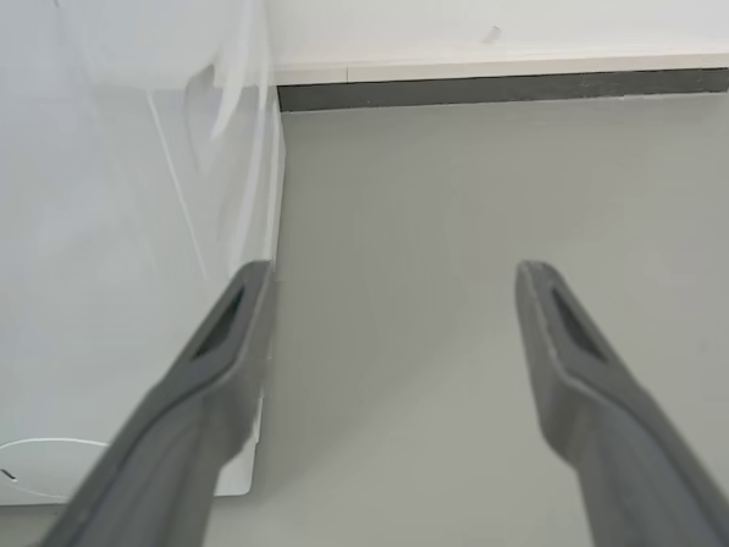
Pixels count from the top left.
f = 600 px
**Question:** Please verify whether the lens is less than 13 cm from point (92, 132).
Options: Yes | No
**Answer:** No

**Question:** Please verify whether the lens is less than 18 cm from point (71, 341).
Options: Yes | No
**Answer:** No

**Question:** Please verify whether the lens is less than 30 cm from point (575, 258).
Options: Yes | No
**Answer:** No

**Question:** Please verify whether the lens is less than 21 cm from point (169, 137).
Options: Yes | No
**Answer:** No

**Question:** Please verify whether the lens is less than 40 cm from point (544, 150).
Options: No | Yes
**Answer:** No

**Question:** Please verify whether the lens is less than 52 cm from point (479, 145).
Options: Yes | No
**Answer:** No

